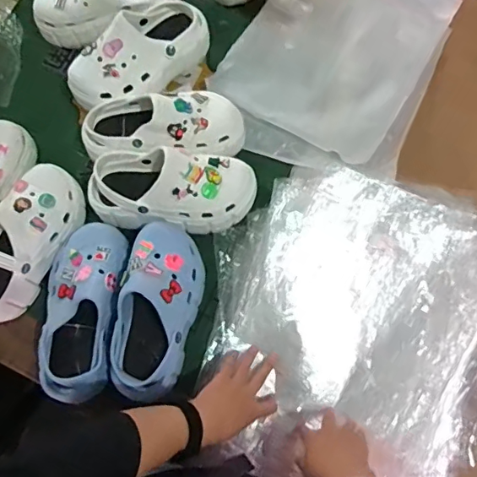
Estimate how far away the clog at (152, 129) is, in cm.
74.6
